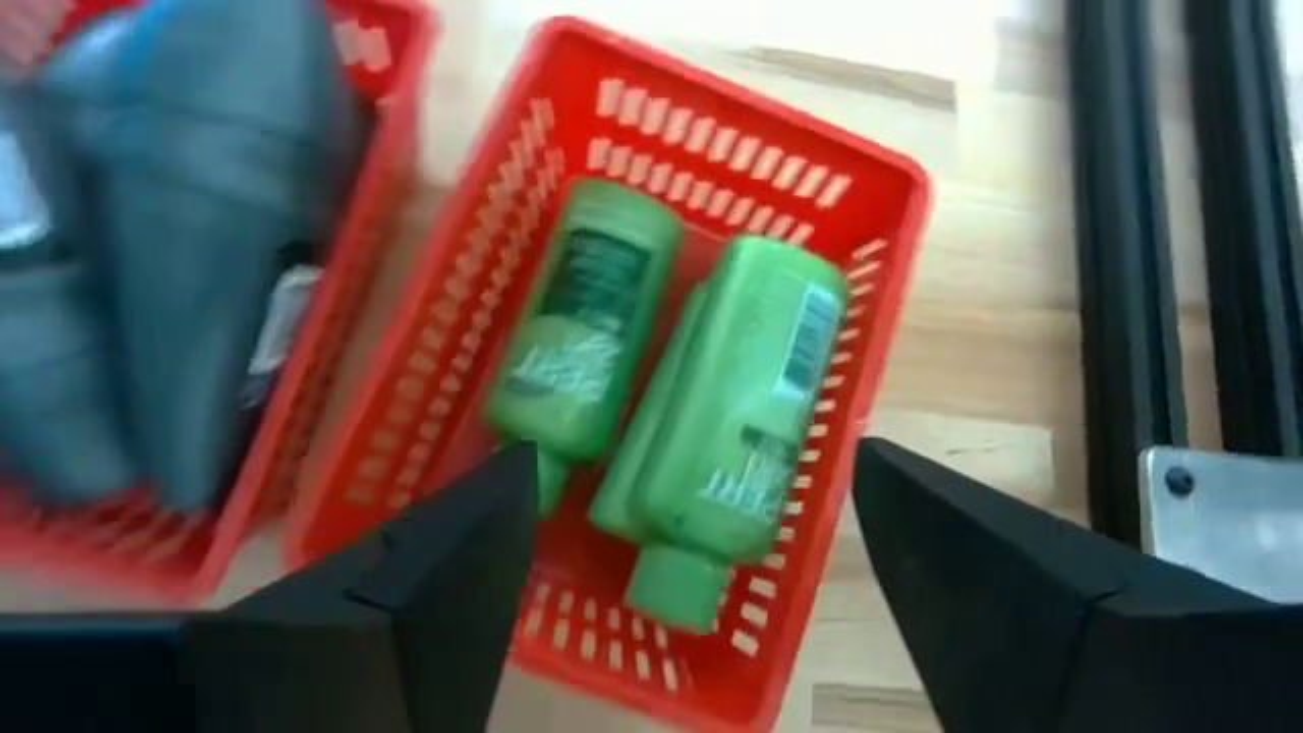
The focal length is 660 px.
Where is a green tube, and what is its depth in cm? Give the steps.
Location: (581, 334)
Opposite edges: (519, 326), (634, 369)
Size in the image = sqrt((634 - 519)^2 + (369 - 326)^2) = 123 px
Real size ≈ 3.5 cm
Depth = focal length * real size / size in the image = 660 * 3.5 / 123 = 18.8 cm
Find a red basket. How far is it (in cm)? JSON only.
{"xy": [125, 542], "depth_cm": 14.1}
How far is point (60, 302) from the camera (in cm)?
13.6
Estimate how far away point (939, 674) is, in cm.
8.2
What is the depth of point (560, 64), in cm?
17.8
